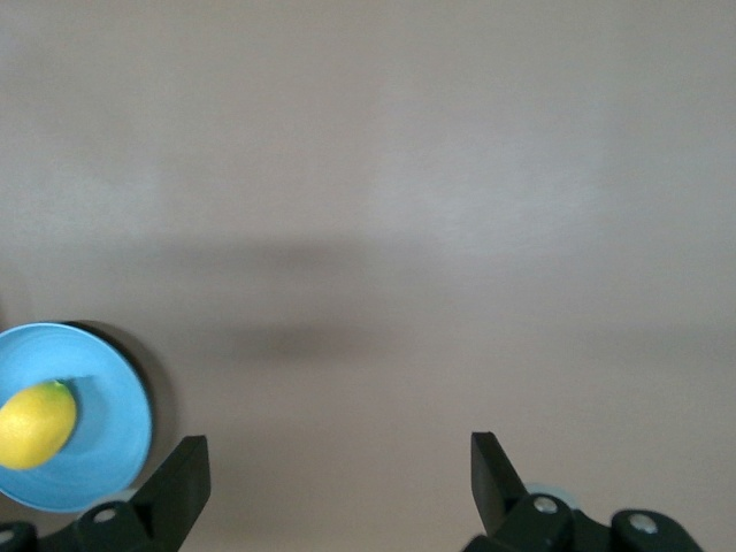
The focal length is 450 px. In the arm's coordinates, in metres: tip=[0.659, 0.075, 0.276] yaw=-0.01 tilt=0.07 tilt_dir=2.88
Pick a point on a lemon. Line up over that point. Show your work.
Lemon: pixel (39, 414)
Where the gripper would land: (377, 310)
Error right in the image: about -0.314 m
Error up in the image: about -0.088 m
Image right, in the arm's axes = (cos(yaw), sin(yaw)) = (cos(-0.01), sin(-0.01)) = (1.000, -0.010)
Image up, in the arm's axes = (-sin(yaw), cos(yaw)) = (0.010, 1.000)
Move = error right * image right + error up * image up = -0.314 * (1.000, -0.010) + (-0.088) * (0.010, 1.000) = (-0.315, -0.085) m
Target = tip + move = (0.659, 0.075) + (-0.315, -0.085) = (0.344, -0.010) m
Length of the move = sqrt((-0.315)^2 + (-0.085)^2) = 0.326 m
Lined up before moving (within 0.02 m)? 0.326 >= 0.02, so no
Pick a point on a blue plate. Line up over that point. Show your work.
Blue plate: pixel (104, 454)
Where the gripper would land: (377, 310)
Error right in the image: about -0.288 m
Error up in the image: about -0.150 m
Image right, in the arm's axes = (cos(yaw), sin(yaw)) = (cos(-0.01), sin(-0.01)) = (1.000, -0.010)
Image up, in the arm's axes = (-sin(yaw), cos(yaw)) = (0.010, 1.000)
Move = error right * image right + error up * image up = -0.288 * (1.000, -0.010) + (-0.150) * (0.010, 1.000) = (-0.289, -0.147) m
Target = tip + move = (0.659, 0.075) + (-0.289, -0.147) = (0.370, -0.072) m
Length of the move = sqrt((-0.289)^2 + (-0.147)^2) = 0.324 m
Lined up before moving (within 0.02 m)? 0.324 >= 0.02, so no
